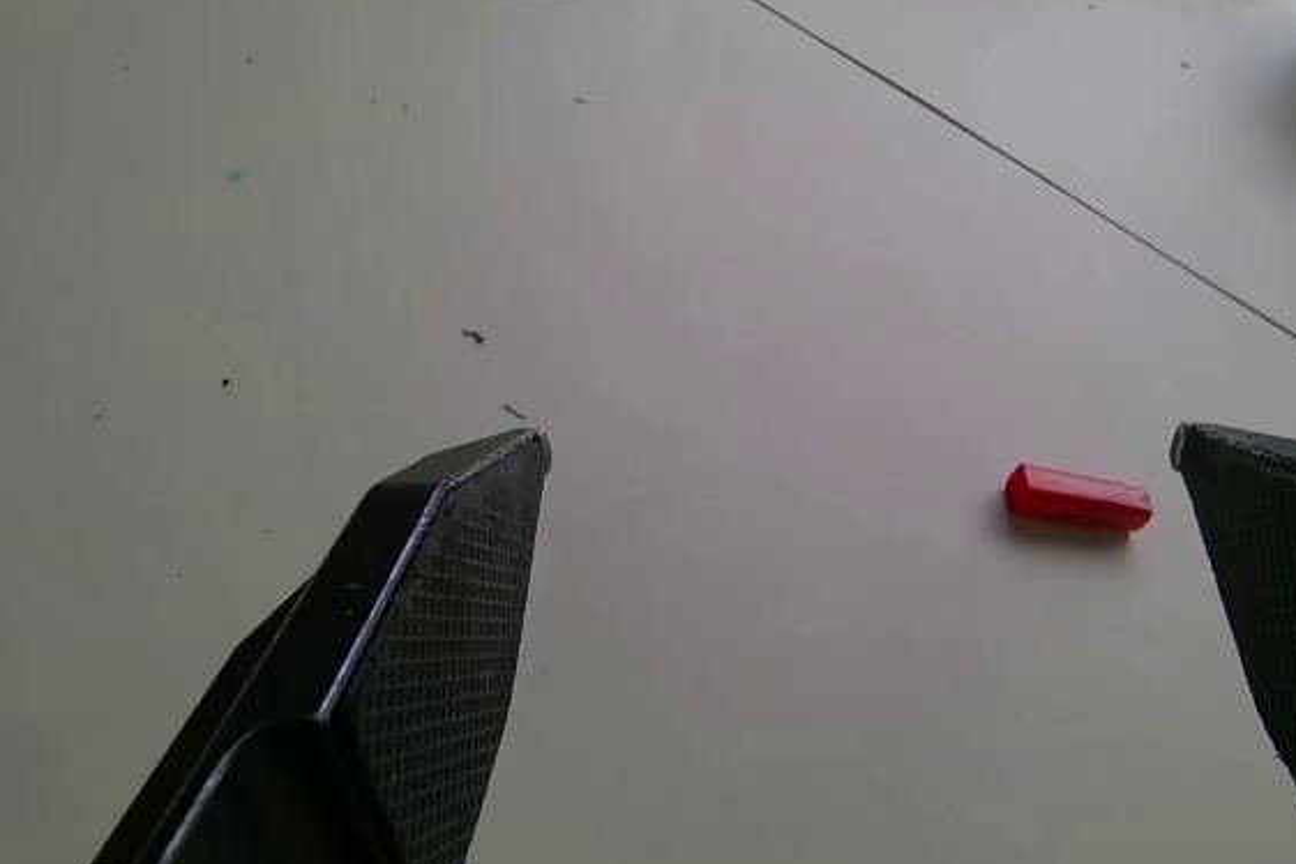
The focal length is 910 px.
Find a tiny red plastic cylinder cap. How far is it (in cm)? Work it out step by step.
Position in the image: (1038, 491)
Edge pixels: (1007, 487), (1152, 515)
Size in the image = √((1152 − 1007)² + (515 − 487)²) = 148 px
True size ≈ 3.5 cm
Depth = focal length × true size / size in the image = 910 × 3.5 / 148 = 21.5 cm
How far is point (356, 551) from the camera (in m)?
0.069
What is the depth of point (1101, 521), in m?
0.208
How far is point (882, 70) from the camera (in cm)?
32.2
